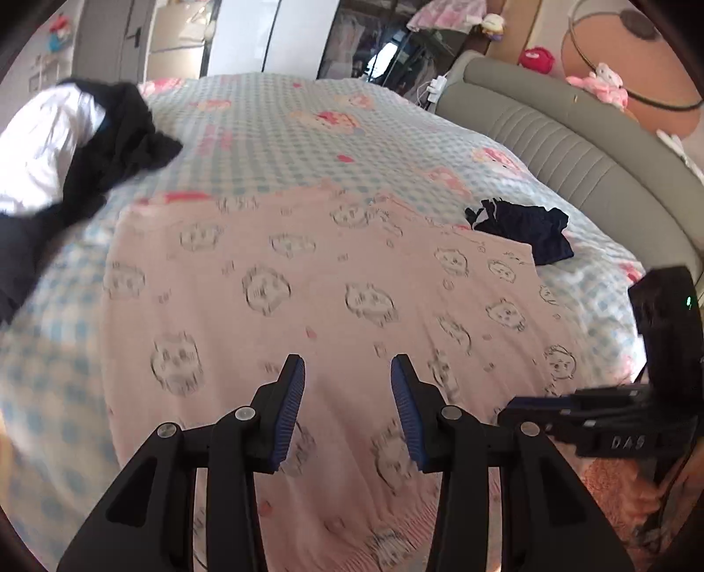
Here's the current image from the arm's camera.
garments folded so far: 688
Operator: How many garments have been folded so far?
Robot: 688 garments
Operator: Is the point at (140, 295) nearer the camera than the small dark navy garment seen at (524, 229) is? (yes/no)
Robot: Yes
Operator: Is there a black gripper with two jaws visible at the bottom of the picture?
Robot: Yes, a black two-jawed gripper is visible at the bottom.
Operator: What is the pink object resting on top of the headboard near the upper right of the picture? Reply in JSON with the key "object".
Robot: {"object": "plush toy"}
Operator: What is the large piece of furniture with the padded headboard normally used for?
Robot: It is normally used for sleeping or resting on.
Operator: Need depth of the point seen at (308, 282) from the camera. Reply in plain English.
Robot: The point seen at (308, 282) sits about 207 mm away.
